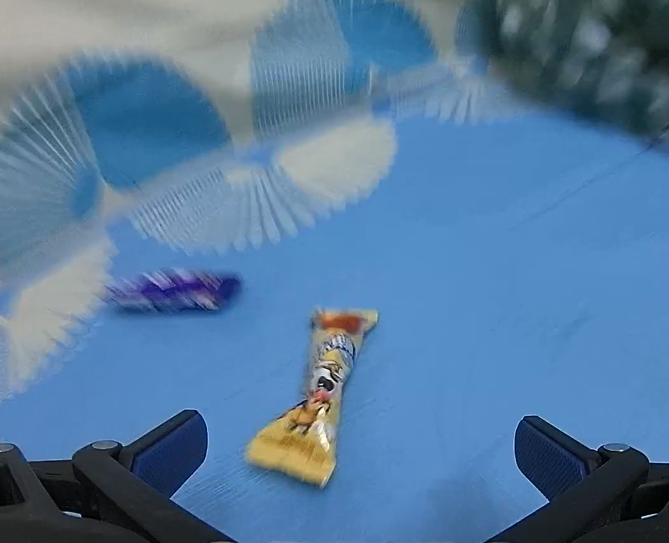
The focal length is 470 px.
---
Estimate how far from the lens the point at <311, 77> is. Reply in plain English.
Maybe 47.3 cm.
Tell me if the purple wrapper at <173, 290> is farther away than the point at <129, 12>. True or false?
false
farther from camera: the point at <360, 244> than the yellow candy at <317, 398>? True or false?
true
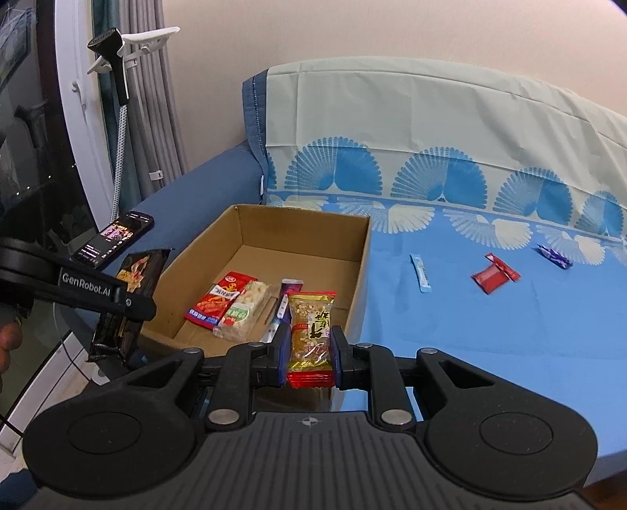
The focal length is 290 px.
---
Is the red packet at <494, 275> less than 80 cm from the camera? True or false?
true
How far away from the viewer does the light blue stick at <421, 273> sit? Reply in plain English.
Approximately 58.1 cm.
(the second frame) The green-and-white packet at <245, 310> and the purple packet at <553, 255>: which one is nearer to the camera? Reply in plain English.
The green-and-white packet, it seems.
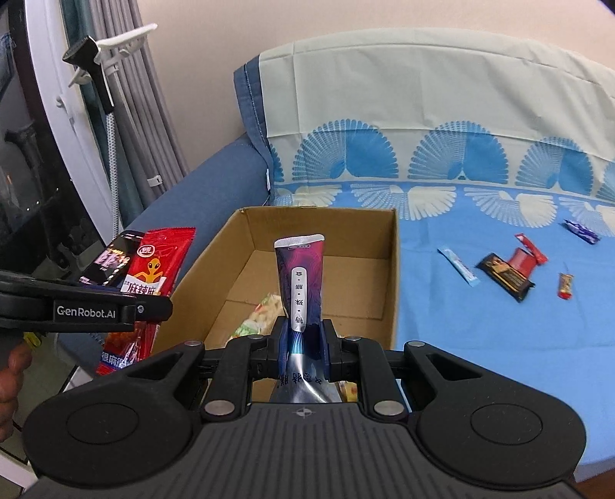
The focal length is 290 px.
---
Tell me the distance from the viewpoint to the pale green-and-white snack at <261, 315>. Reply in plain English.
Looks like 41.4 cm.
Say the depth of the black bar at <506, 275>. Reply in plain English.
About 42.9 cm from the camera.
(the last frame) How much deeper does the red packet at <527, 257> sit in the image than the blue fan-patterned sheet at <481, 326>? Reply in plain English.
Around 6.6 cm, I think.
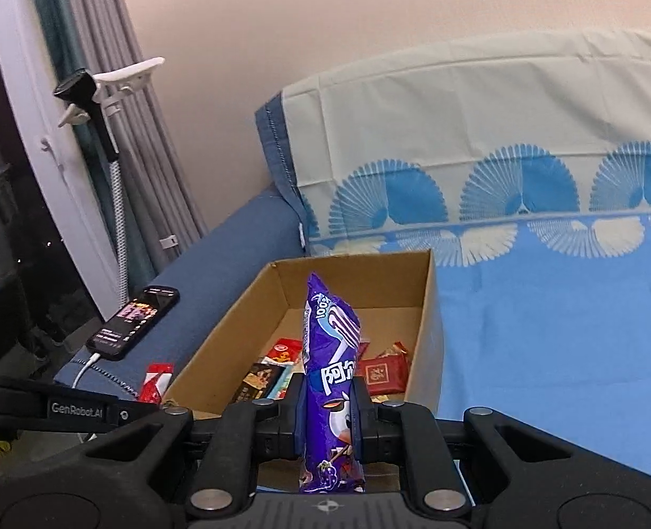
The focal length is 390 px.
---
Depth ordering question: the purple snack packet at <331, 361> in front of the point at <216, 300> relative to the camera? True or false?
true
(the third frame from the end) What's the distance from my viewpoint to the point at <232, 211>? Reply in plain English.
Maybe 58.3 cm.
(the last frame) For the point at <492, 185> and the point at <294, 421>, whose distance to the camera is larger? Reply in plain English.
That would be the point at <492, 185>.
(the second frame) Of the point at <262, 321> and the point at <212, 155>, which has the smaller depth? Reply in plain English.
The closer one is the point at <262, 321>.
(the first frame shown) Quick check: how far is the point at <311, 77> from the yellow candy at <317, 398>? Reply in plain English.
36.5 cm or so.
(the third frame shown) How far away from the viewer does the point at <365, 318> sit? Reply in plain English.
I'd estimate 41.5 cm.
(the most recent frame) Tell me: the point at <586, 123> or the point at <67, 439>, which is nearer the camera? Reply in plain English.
Pretty sure it's the point at <586, 123>.
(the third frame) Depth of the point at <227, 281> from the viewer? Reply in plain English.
The depth is 49.4 cm.
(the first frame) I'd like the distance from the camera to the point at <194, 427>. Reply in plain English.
I'd say 12.0 cm.
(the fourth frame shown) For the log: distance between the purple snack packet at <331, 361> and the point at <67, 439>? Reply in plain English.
137.4 cm
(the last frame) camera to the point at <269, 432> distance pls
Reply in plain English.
8.9 cm, roughly.
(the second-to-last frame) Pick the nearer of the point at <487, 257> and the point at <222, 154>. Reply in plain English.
The point at <487, 257> is nearer.
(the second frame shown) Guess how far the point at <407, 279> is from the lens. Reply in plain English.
57.2 cm or so.
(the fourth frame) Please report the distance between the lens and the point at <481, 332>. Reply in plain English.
The depth is 58.1 cm.
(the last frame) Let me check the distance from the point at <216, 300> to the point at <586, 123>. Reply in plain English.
Around 82.1 cm, point to point.
